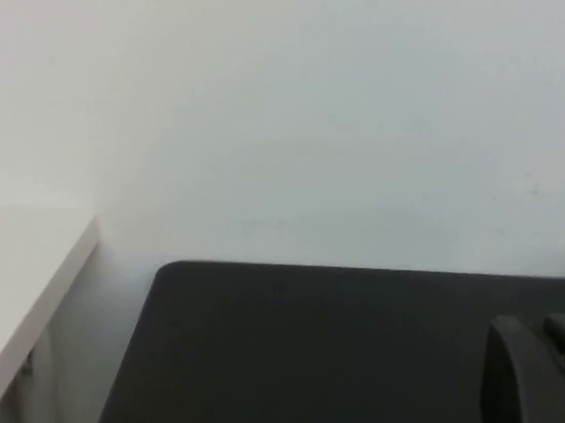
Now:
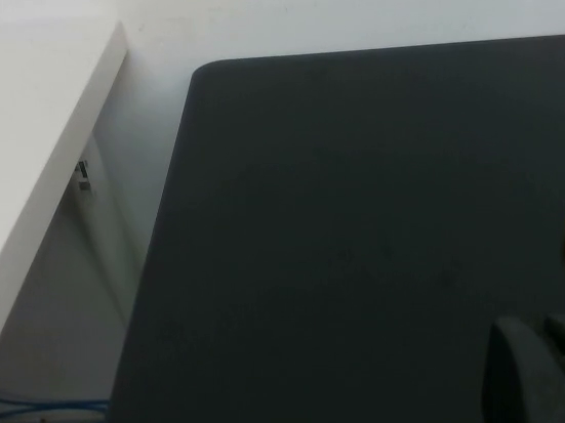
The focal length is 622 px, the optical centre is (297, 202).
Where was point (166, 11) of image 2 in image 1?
[143, 211]
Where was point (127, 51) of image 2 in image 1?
[98, 243]
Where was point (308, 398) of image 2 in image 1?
out of view
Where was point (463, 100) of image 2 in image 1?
[411, 327]
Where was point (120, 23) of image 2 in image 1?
[95, 218]
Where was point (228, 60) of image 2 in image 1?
[194, 261]
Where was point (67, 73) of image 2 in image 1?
[36, 261]
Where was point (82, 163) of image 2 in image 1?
[30, 347]
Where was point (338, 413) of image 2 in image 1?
out of view
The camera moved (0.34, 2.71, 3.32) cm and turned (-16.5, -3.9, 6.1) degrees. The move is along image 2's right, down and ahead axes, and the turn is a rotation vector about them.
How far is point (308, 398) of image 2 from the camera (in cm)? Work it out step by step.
Match in image 1: out of view, so can't triangulate
Depth by eye ≈ 36.5 cm
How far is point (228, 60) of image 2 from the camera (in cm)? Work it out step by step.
Match in image 1: (194, 261)
Lens distortion: small
With the camera's turn undone = (194, 261) rotated by (16.5, 3.9, -6.1) degrees = (234, 89)
Disparity in y = 89 − 60 = 29 px
Pixels from centre = 89 − 202 = -113 px
Depth = (focal length × move down − pixels from centre × move ahead) ÷ disparity = (622 × 2.71 − (-113) × 3.32) ÷ 29 = (1685.62 − (-375.16)) ÷ 29 = 2060.78 ÷ 29 = 71.1 cm
